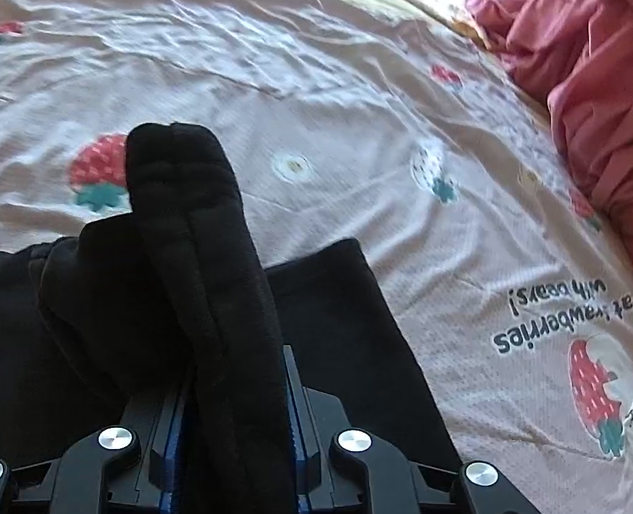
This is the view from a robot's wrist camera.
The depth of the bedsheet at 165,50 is 0.369 metres.
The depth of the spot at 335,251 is 0.262 metres.
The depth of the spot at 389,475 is 0.070 metres.
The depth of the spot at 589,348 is 0.343 metres.
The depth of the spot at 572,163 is 0.553 metres.
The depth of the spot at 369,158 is 0.376 metres.
